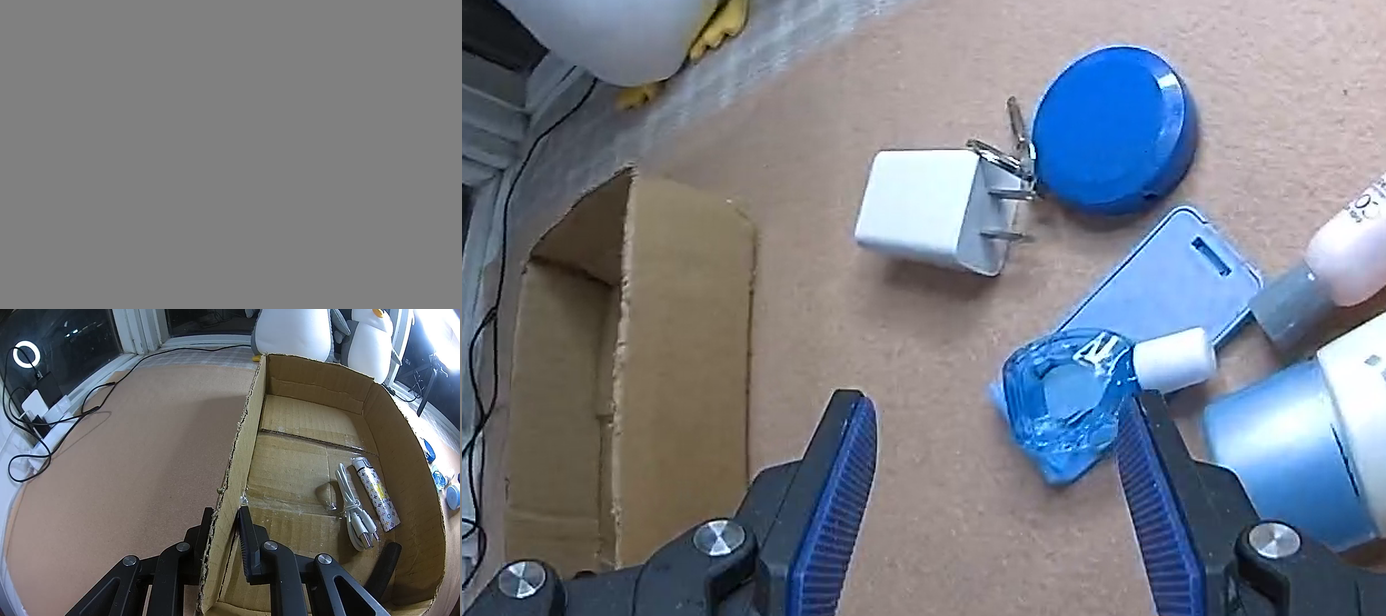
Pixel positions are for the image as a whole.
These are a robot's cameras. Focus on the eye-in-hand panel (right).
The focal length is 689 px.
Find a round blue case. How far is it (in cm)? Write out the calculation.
Location: (1115, 132)
Opposite edges: (1030, 138), (1199, 122)
Size in the image = √((1199 − 1030)² + (138 − 122)²) = 170 px
Physical size ≈ 5.0 cm
Distance = focal length × physical size / size in the image = 689 × 5.0 / 170 = 20.3 cm
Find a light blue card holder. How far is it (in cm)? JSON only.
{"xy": [1165, 287], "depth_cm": 17.9}
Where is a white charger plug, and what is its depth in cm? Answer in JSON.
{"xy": [931, 215], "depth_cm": 20.8}
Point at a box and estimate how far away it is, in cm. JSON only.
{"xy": [637, 348], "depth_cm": 22.5}
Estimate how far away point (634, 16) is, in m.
0.345
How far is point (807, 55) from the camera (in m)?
0.316
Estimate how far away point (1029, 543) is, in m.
0.185
